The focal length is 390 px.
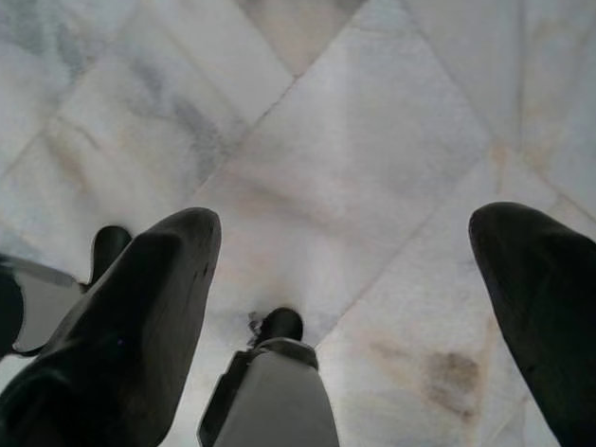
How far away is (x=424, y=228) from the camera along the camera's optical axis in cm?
64.5

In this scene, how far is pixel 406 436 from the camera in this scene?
643 millimetres

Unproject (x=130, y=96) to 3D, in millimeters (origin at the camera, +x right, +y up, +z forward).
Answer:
(-283, 215, 650)

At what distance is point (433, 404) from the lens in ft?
2.11

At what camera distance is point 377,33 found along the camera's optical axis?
0.65m

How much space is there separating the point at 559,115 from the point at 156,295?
776 millimetres

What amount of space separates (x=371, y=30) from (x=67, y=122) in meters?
0.54

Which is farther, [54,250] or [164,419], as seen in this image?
[54,250]

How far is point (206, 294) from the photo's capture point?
95 millimetres

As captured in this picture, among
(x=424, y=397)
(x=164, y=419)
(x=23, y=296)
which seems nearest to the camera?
(x=164, y=419)

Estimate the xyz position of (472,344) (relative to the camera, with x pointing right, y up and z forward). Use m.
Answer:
(0.290, -0.200, 0.641)

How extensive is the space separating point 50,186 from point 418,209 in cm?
61.9

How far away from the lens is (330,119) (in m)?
0.65

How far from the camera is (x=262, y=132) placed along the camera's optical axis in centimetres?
64.7

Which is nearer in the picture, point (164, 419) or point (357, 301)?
point (164, 419)

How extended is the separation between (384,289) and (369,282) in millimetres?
27

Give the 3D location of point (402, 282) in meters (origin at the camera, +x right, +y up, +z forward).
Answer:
(0.173, -0.098, 0.642)

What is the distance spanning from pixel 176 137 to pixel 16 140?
0.891 feet

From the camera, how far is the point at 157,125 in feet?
2.13

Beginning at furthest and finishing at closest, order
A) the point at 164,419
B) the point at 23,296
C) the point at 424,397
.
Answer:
the point at 424,397, the point at 23,296, the point at 164,419

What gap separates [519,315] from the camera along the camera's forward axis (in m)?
0.08
